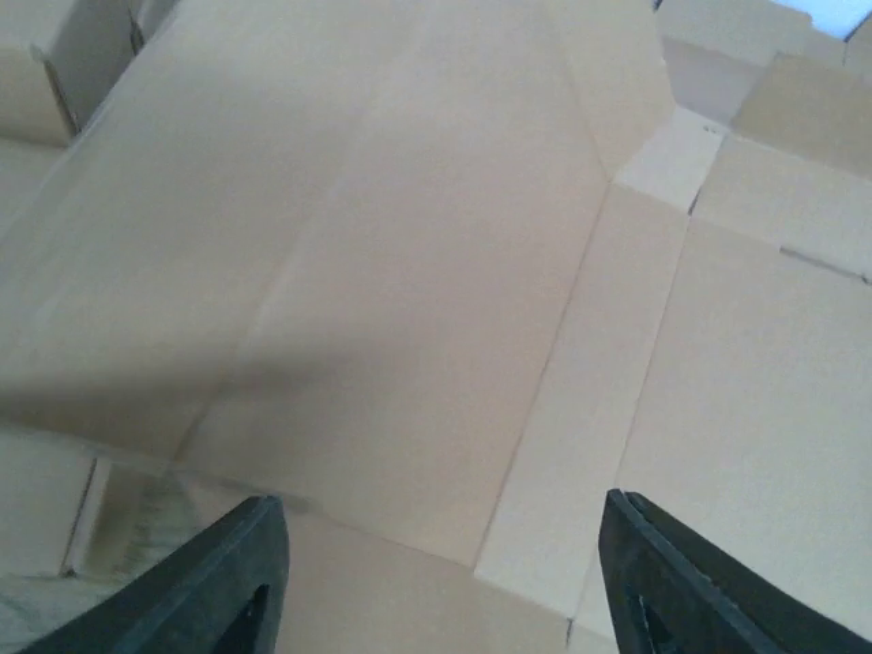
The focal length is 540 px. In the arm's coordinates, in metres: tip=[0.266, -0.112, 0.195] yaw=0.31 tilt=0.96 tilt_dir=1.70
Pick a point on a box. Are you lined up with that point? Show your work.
Box: at (64, 48)
Going straight down, the gripper lands at: (349, 585)
Error right in the picture ≈ -0.151 m
Error up in the picture ≈ 0.208 m
Picture right, in the arm's axes = (cos(yaw), sin(yaw)) = (cos(0.31), sin(0.31)) = (0.952, 0.305)
Picture up, in the arm's axes = (-sin(yaw), cos(yaw)) = (-0.305, 0.952)
Move = error right · picture right + error up · picture up = -0.151 · (0.952, 0.305) + 0.208 · (-0.305, 0.952) = (-0.207, 0.152) m
Goal = tip + move = (0.266, -0.112) + (-0.207, 0.152) = (0.059, 0.040) m
Length of the move = √((-0.207)² + 0.152²) = 0.257 m
Lined up (within 0.02 m)? 0.257 ≥ 0.02, so no
